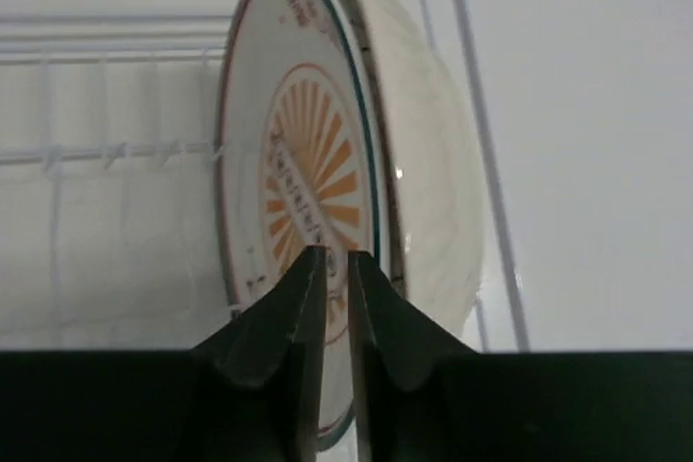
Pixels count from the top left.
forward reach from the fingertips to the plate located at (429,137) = 2.7 centimeters
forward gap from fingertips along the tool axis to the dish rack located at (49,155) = 14.4 centimeters
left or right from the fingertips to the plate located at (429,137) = Right
